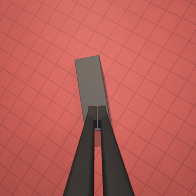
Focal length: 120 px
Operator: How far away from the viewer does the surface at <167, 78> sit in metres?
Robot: 0.190 m
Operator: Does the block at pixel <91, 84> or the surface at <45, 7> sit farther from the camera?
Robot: the surface at <45, 7>
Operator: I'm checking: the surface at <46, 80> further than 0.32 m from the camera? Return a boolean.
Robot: false
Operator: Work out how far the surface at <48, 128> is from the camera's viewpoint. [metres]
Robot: 0.205 m
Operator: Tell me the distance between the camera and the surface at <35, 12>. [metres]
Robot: 0.221 m
